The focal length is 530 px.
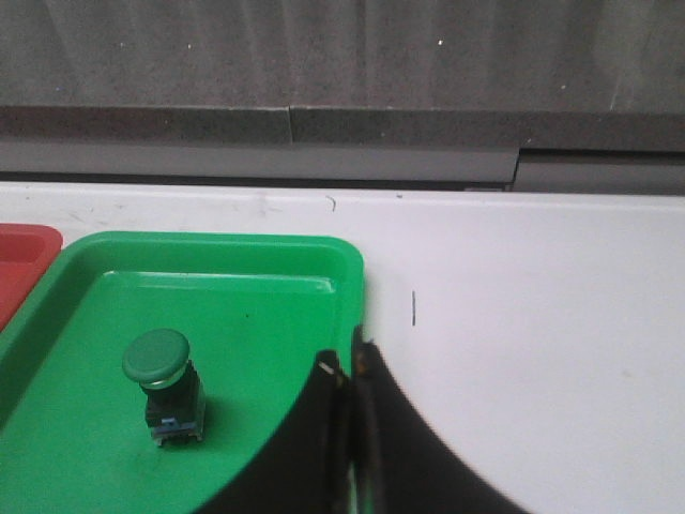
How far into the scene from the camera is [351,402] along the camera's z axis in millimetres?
92

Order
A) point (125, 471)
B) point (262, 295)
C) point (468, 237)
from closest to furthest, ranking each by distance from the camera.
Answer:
point (125, 471) → point (262, 295) → point (468, 237)

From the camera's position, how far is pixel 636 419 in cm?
34.8

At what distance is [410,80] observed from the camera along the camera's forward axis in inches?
21.24

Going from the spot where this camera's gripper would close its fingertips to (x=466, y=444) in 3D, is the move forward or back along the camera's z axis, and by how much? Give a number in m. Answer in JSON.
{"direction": "forward", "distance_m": 0.223}

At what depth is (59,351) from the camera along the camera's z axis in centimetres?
40.1

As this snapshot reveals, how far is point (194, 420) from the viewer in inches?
12.79

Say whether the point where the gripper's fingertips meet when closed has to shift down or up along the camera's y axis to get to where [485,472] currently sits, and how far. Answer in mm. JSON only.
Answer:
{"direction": "down", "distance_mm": 107}

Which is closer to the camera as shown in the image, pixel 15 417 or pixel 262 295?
pixel 15 417

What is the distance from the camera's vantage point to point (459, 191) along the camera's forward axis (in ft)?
1.835

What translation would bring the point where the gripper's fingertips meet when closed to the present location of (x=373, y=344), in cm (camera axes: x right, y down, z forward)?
(2.3, 4.4, 28.6)

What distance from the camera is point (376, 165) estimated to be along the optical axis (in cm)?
55.2

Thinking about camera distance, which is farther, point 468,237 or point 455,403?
point 468,237

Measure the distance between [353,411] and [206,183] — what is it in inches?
20.61

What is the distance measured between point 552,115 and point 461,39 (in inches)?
7.62

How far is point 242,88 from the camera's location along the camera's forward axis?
539mm

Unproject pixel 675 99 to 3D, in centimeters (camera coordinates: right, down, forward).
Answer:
(31.1, -13.4, 49.1)

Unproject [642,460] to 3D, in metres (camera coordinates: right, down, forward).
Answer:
(0.187, 0.133, 0.327)

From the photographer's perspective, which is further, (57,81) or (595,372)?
(57,81)

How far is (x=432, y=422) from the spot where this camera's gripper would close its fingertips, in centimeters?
25.8

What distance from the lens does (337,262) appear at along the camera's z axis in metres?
0.442

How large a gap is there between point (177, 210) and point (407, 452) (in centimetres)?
50.7

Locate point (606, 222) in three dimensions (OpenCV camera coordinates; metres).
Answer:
(0.255, -0.021, 0.506)

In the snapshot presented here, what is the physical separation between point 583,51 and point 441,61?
0.517ft

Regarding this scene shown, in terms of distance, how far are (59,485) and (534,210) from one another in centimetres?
45.2

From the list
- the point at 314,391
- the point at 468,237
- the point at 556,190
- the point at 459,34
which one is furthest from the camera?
the point at 459,34

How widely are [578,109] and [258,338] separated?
0.348 m
